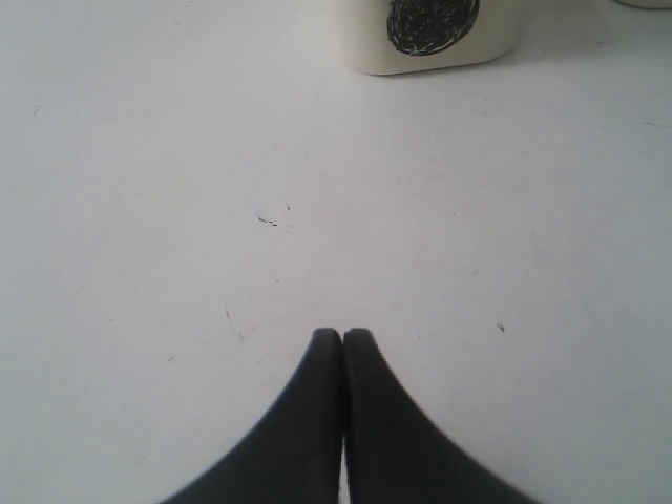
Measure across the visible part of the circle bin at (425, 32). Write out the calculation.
True size ≈ 12.2 cm
Edges: (339, 37), (517, 37)
Size in pixels = 517 − 339 = 178 px
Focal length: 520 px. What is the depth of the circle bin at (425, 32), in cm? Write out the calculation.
Distance = focal length × true size ÷ size in pixels = 520 × 12.2 ÷ 178 = 35.6 cm
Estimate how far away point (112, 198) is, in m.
0.340
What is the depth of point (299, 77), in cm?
40.0
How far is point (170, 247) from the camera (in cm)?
31.3
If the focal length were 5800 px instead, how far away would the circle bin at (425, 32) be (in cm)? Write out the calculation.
Distance = focal length × true size ÷ size in pixels = 5800 × 12.2 ÷ 178 = 397.5 cm
